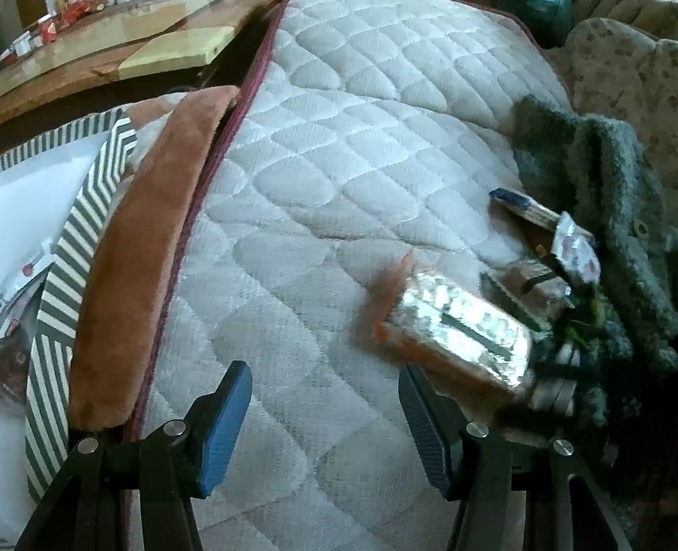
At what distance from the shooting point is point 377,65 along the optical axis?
0.34m

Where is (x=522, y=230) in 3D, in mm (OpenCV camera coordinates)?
(192, -50, 284)

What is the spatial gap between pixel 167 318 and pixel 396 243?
17.1 centimetres

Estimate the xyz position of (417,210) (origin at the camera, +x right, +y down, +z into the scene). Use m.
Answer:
(0.066, -0.055, 0.254)

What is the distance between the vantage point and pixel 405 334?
0.563ft

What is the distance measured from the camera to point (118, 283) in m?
0.16

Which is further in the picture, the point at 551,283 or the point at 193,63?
the point at 193,63

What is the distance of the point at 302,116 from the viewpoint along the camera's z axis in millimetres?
304

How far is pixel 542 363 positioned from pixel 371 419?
135 mm

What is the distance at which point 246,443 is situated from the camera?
0.15 m

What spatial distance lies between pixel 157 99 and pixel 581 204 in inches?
19.76

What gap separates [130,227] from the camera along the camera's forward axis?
0.18 metres

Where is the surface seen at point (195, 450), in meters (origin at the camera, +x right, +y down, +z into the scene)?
(-0.037, 0.045, 0.066)

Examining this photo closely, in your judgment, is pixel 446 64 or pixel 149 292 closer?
pixel 149 292

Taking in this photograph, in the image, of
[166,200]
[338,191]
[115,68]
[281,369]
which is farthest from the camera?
[115,68]

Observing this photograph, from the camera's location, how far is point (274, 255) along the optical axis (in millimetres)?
213

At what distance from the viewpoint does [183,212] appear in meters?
0.21

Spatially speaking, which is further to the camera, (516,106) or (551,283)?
(516,106)

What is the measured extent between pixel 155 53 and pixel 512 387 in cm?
62.0

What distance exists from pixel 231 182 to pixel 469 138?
0.31 metres

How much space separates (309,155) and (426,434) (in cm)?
24.7

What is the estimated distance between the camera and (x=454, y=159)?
321 millimetres

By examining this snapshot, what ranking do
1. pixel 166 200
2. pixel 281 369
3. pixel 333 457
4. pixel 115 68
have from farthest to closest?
pixel 115 68 → pixel 166 200 → pixel 281 369 → pixel 333 457
